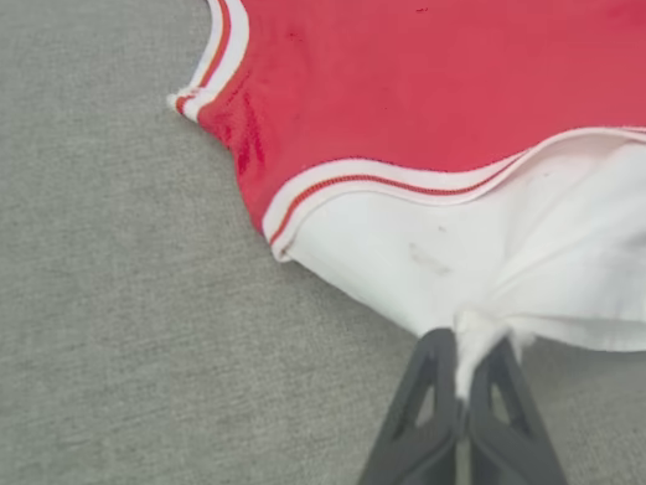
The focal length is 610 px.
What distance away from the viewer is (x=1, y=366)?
193mm

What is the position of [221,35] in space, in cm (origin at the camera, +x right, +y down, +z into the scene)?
(-4.1, -8.9, 29.0)

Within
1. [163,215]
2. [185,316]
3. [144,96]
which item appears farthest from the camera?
[144,96]

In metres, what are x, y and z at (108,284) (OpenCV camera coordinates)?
(-0.063, 0.014, 0.207)

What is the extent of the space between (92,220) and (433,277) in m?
0.122

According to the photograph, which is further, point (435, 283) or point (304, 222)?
point (304, 222)

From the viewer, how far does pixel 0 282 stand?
213mm

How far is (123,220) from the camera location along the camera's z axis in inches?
8.82

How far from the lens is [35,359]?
192 millimetres

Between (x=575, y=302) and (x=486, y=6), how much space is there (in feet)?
0.637

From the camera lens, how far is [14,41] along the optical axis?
0.320 m

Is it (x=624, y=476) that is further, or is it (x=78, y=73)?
(x=78, y=73)

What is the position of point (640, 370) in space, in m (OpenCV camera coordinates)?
(0.092, 0.037, 0.162)

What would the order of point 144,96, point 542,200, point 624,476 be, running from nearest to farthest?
point 624,476 → point 542,200 → point 144,96

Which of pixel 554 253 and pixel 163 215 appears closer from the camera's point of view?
pixel 554 253

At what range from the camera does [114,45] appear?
305mm

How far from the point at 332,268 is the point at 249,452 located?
54mm

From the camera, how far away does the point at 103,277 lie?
0.209 metres

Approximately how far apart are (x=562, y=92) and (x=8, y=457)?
21.9 centimetres

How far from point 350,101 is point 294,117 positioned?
22mm

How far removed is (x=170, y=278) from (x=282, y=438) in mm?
66

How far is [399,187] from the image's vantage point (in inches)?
7.39

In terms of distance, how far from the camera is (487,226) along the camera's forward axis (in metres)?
0.173
